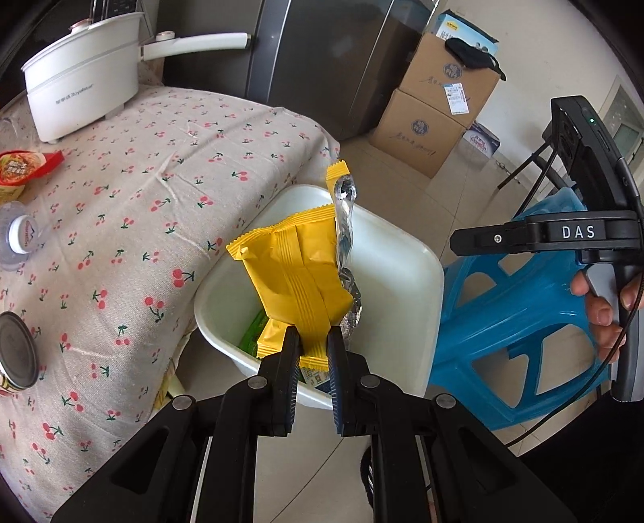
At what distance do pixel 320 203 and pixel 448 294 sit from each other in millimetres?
310

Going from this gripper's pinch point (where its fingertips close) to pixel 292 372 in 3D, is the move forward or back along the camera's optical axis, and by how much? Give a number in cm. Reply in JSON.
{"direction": "back", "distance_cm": 4.5}

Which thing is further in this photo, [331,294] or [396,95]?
[396,95]

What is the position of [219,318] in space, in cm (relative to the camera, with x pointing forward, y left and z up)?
(20.3, 8.4, -4.1)

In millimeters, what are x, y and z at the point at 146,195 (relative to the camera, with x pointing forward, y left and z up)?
(170, 146, 66)

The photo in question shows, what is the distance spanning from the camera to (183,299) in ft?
0.50

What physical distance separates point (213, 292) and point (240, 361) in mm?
60

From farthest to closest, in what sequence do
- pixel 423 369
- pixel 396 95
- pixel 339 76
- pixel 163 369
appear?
pixel 396 95
pixel 339 76
pixel 423 369
pixel 163 369

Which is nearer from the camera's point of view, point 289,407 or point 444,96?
point 289,407

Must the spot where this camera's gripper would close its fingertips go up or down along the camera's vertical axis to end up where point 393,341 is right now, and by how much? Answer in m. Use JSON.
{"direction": "down", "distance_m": 0.063}

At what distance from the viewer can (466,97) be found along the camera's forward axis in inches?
25.18

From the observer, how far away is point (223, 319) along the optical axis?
210 mm

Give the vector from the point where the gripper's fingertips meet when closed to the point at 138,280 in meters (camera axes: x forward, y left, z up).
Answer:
(0.003, 0.117, 0.029)

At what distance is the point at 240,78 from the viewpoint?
393mm

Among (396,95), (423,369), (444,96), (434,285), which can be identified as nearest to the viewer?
(423,369)

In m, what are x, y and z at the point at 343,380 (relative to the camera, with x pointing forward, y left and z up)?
(0.081, -0.010, -0.038)

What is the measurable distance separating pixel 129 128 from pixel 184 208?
0.21m

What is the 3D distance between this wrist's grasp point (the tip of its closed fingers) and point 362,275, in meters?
0.24

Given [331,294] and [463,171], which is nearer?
[331,294]

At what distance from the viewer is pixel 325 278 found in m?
0.12

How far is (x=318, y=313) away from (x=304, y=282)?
0.02 metres

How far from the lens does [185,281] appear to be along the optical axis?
14.9 cm

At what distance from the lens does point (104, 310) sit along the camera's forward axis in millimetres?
116

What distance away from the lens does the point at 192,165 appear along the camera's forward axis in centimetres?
20.0

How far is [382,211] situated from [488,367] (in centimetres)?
58.3

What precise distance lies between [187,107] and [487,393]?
0.69 m

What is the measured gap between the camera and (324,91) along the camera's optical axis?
54.8cm
